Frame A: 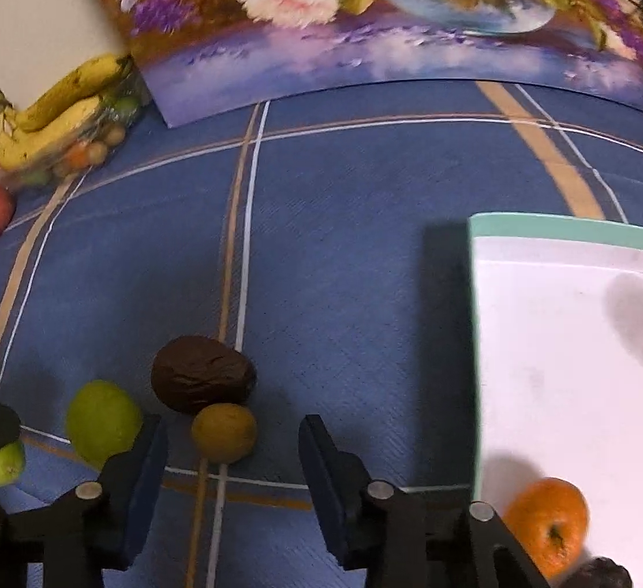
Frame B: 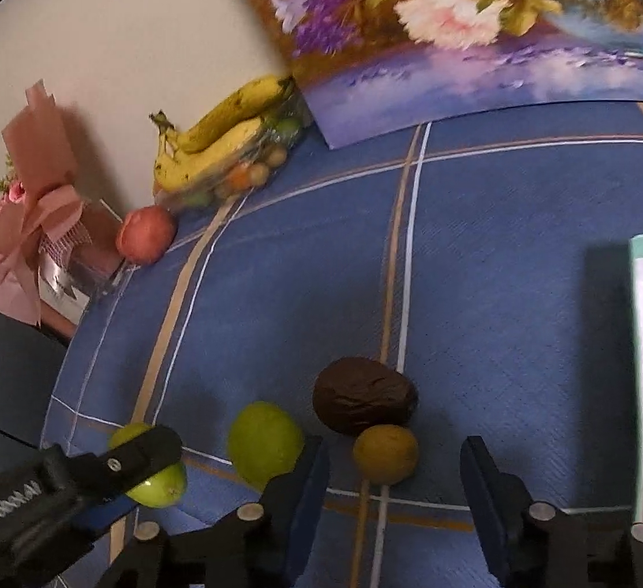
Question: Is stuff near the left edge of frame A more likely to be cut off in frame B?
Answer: no

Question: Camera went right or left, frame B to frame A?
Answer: right

